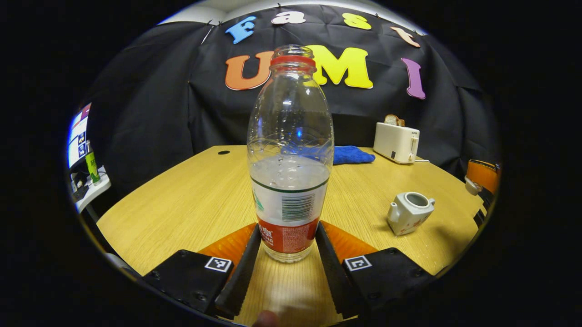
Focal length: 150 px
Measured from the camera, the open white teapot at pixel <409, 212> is 125 mm away.
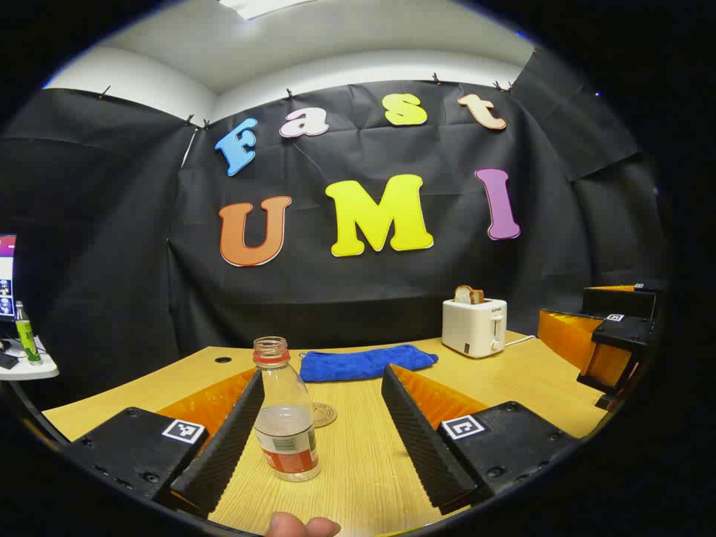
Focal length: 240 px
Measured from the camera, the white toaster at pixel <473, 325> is 505 mm away.
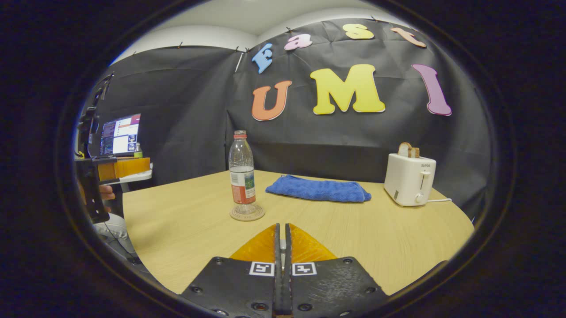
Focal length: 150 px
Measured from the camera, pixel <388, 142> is 479 mm away.
